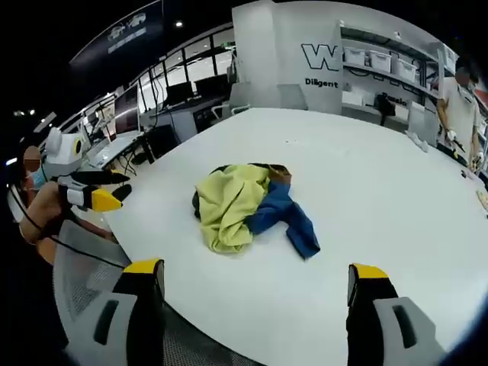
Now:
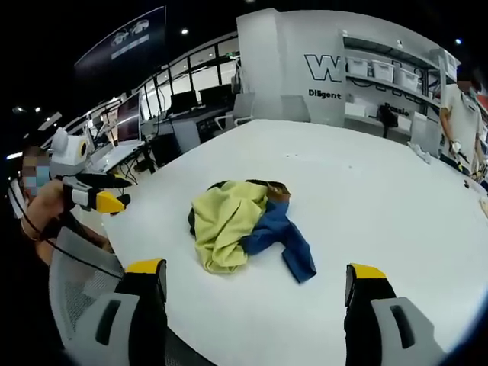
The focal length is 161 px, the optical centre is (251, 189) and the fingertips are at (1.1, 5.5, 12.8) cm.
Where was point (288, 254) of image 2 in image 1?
[292, 232]
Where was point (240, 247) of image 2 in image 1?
[245, 226]
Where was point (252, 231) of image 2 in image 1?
[256, 210]
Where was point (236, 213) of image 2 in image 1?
[240, 194]
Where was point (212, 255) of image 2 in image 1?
[218, 235]
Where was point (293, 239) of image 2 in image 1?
[296, 218]
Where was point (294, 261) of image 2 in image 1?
[298, 238]
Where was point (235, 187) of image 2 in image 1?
[238, 169]
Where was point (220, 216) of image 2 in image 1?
[225, 198]
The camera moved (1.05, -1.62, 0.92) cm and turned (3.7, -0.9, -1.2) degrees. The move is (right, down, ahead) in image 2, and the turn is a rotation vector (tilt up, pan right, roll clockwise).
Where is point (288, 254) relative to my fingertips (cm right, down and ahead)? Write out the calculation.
Match in image 1: (292, 232)
Lens distortion: too large to triangulate
Estimated depth ≈ 25.0 cm
Right of the camera ≈ 6.3 cm
Down from the camera ≈ 10.9 cm
From the fingertips = (right, down, depth) - fingertips = (6.3, 10.9, 25.0) - (1.1, 5.5, 12.8) = (5.2, 5.4, 12.2) cm
Between the fingers? no
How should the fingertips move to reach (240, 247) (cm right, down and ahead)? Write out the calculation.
Match in image 1: (245, 226)
Lens distortion: too large to triangulate
Estimated depth ≈ 25.7 cm
Right of the camera ≈ -1.8 cm
Down from the camera ≈ 9.7 cm
From the fingertips = (right, down, depth) - fingertips = (-1.8, 9.7, 25.7) - (1.1, 5.5, 12.8) = (-2.9, 4.2, 12.9) cm
Between the fingers? no
